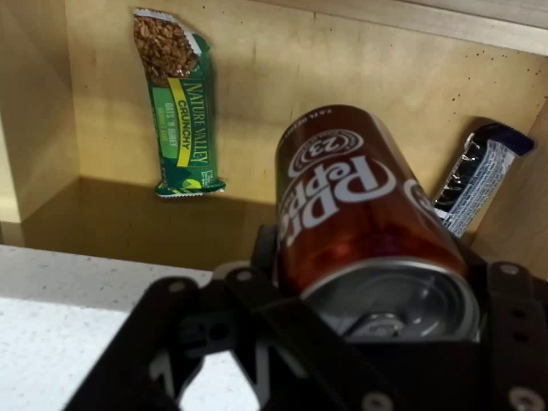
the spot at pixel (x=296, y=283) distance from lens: 0.124 m
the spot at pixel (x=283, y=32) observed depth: 0.278 m
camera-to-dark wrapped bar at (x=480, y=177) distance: 0.315 m
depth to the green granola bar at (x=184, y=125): 0.289 m
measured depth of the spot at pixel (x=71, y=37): 0.280 m
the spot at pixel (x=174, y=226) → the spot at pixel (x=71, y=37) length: 0.166 m
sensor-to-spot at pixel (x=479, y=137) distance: 0.303 m
